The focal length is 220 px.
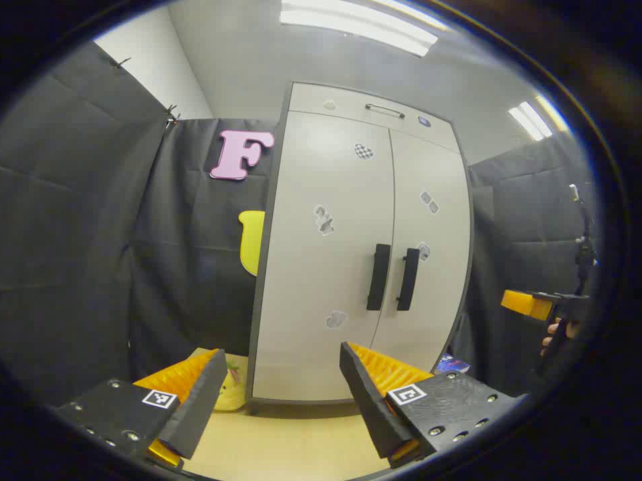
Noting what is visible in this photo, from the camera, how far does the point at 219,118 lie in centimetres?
89.4

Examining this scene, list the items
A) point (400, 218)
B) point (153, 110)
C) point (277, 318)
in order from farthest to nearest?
point (153, 110), point (400, 218), point (277, 318)

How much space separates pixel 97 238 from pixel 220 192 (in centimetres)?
57.2

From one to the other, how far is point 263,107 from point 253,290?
237.3cm

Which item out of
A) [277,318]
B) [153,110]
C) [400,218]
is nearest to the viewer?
[277,318]

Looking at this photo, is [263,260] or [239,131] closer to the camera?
[263,260]

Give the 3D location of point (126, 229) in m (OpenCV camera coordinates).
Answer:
(-0.788, -0.059, 0.604)

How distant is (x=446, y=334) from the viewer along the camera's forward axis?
1.533 ft

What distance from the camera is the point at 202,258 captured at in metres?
0.78

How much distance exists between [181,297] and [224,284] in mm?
211

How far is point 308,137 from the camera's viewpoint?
43.2cm

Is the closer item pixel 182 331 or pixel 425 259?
pixel 425 259

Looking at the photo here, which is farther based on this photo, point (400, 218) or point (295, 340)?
point (400, 218)

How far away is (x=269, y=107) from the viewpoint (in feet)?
6.55

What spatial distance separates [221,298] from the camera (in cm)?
78.0

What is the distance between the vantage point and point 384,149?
465 millimetres

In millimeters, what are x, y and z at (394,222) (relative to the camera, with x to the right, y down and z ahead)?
(165, -44, 452)

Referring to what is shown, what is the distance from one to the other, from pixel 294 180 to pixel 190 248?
0.63 metres

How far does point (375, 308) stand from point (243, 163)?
876 millimetres

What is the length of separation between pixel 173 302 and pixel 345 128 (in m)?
0.95

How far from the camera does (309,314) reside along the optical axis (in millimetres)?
409

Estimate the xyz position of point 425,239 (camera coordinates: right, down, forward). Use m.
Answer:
(0.250, -0.004, 0.464)

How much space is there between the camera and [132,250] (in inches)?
25.32
